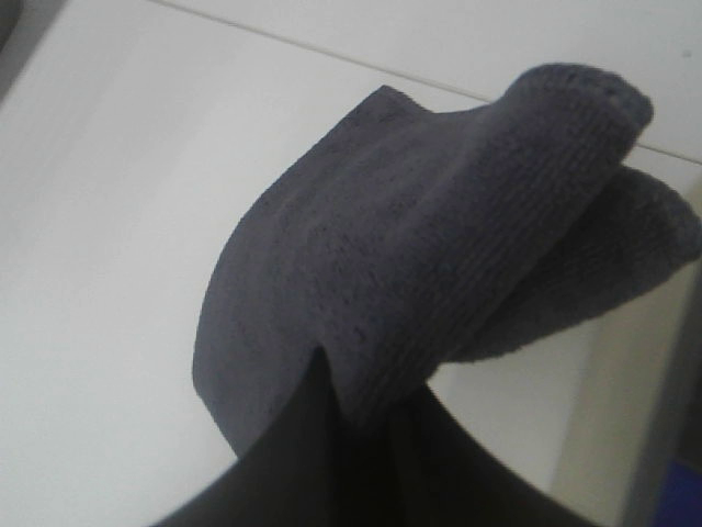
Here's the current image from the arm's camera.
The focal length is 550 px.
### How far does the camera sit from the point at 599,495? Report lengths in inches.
The point at 599,495 sits about 15.4 in away.

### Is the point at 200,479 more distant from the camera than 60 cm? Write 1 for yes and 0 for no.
0

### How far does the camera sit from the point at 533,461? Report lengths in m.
Estimated at 0.402 m.

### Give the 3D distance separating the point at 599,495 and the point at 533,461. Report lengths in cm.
Roughly 4.8 cm.

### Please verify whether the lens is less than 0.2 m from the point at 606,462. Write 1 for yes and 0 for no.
0

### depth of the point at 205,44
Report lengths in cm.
The depth is 52.4 cm.

